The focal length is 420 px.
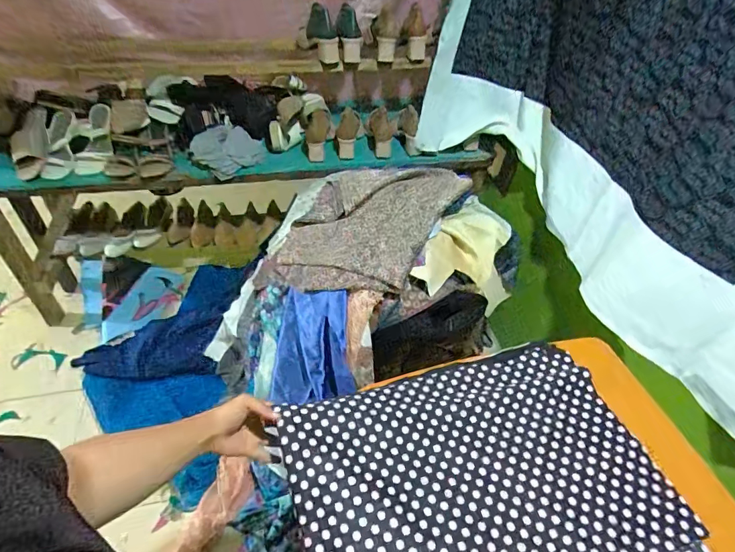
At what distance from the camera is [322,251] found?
1.015m

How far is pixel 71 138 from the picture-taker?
3.762ft

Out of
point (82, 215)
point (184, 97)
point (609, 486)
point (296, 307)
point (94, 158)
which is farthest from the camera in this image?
point (82, 215)

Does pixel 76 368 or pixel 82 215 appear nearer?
pixel 76 368

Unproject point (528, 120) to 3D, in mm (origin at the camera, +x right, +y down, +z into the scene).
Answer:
(444, -427, 1162)

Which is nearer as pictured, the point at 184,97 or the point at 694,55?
the point at 694,55

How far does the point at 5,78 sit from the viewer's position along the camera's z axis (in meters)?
1.203

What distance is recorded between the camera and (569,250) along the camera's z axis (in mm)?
1044

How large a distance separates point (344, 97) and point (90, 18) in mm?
763

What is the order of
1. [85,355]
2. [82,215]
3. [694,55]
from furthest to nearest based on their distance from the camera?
[82,215] → [85,355] → [694,55]

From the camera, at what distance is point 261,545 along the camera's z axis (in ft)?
3.675

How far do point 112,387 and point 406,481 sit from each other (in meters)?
1.221

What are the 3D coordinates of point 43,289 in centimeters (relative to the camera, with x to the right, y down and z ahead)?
(-110.8, 4.5, 144.3)

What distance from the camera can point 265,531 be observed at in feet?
3.722

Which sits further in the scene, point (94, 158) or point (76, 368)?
point (76, 368)

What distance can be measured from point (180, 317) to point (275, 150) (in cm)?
69.1

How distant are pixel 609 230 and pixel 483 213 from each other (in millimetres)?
305

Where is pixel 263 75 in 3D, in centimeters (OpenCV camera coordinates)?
(-30.9, -59.7, 125.9)

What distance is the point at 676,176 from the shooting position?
28.10 inches

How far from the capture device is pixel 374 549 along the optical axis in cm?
51.0

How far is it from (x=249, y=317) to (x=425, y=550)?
827mm

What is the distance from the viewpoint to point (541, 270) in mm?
1406

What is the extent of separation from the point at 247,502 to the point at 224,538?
9.7cm
